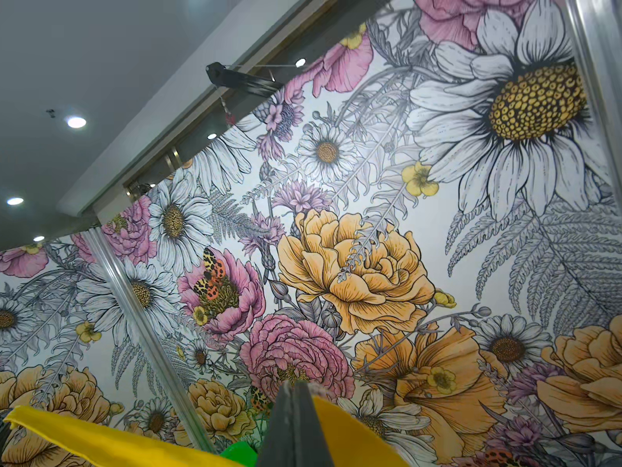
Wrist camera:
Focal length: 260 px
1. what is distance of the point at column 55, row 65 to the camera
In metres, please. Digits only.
1.460
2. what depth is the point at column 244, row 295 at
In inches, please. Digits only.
28.4
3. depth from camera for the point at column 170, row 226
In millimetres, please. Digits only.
749
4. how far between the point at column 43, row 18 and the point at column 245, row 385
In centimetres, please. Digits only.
184.1
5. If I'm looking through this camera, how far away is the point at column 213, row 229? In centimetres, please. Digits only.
70.5
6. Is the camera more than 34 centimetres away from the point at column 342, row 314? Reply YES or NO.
YES
